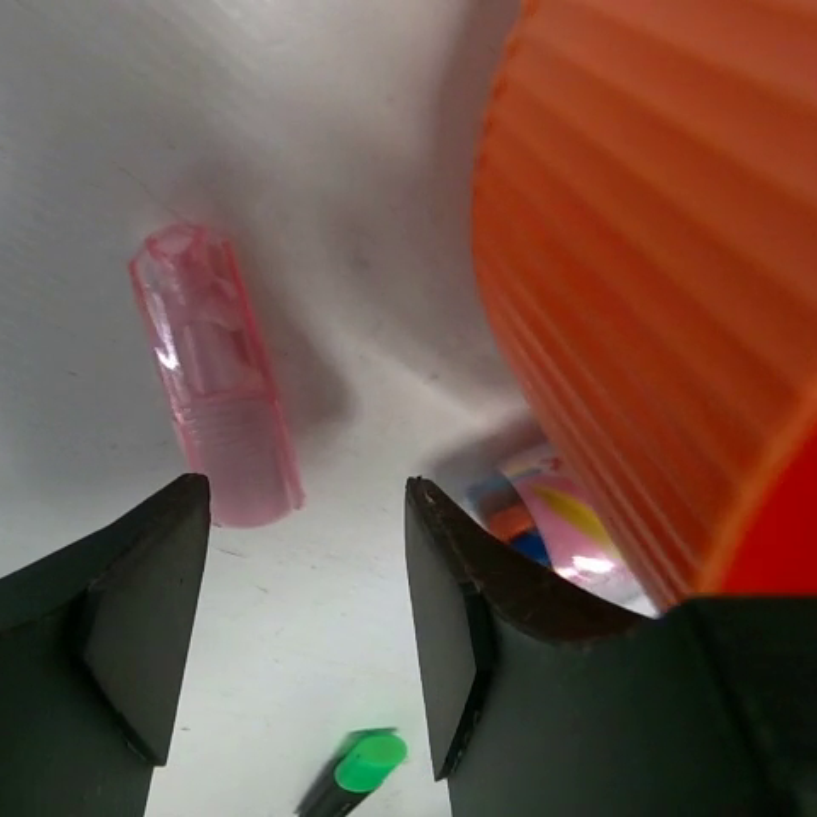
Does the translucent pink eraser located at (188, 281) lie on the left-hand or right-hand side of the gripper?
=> Left
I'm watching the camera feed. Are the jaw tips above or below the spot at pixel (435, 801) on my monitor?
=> Above
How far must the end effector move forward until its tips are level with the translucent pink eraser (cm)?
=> 2.1cm
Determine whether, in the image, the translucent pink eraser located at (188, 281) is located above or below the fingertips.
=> Above
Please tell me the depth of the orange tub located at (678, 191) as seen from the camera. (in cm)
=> 6.5cm
